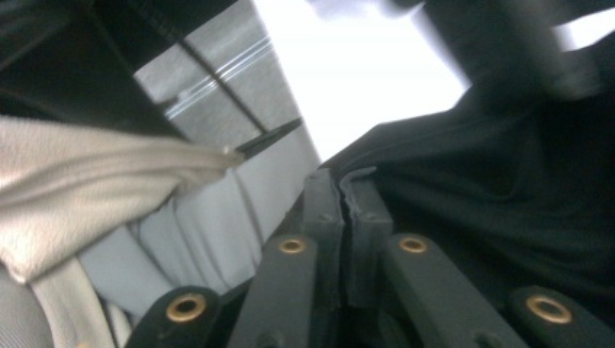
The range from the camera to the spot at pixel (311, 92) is 0.173 m.
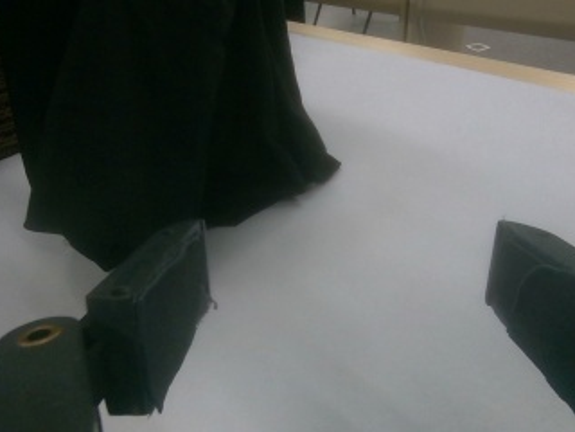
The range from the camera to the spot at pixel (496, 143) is 0.298 m.
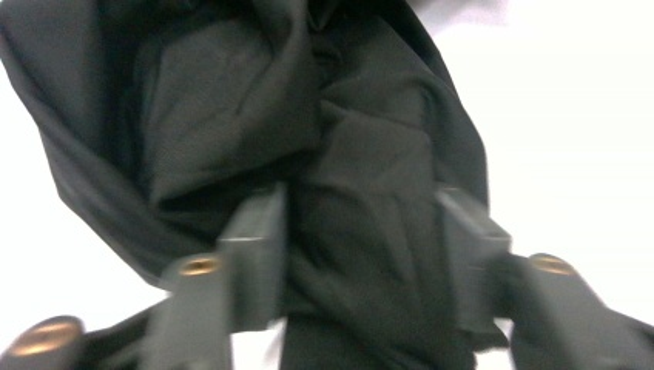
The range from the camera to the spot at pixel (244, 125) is 0.100 m.
